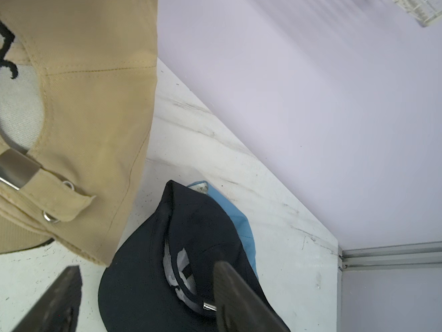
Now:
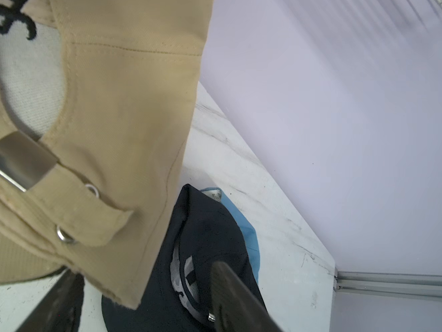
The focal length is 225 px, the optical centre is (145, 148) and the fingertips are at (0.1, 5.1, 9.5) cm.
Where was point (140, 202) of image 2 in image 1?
[105, 190]
